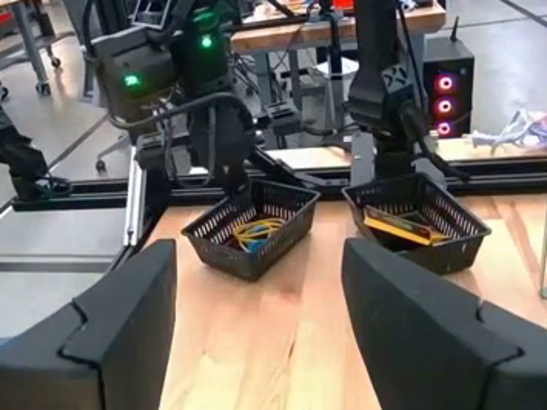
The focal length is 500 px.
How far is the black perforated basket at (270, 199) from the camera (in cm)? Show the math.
Actual span: about 16.9 cm
Edges: (206, 264), (308, 190)
Apparent span = sqrt((308 - 206)^2 + (264 - 190)^2) = 126 px
Depth = focal length * actual span / apparent span = 500 * 16.9 / 126 = 67.1 cm
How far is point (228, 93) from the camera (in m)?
0.509
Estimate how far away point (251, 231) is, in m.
0.667
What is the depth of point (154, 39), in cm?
46.5
